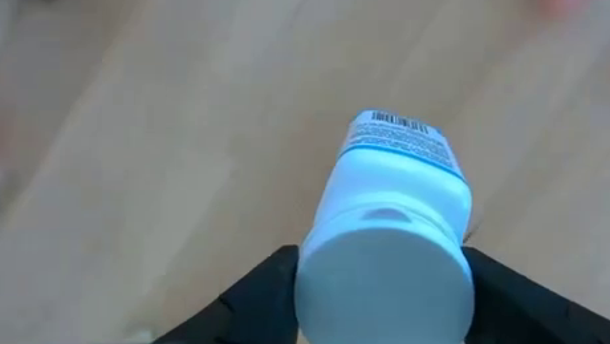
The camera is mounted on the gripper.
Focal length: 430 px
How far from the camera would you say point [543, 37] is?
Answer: The range from the camera to point [543, 37] is 25.0 cm.
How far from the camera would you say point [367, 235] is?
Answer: The range from the camera to point [367, 235] is 8.2 cm.
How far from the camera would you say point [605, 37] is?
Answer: The range from the camera to point [605, 37] is 24.9 cm.
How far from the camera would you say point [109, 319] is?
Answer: The range from the camera to point [109, 319] is 27.6 cm.
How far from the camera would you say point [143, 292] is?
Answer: The range from the camera to point [143, 292] is 27.4 cm.
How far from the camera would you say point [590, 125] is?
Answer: The range from the camera to point [590, 125] is 25.5 cm.
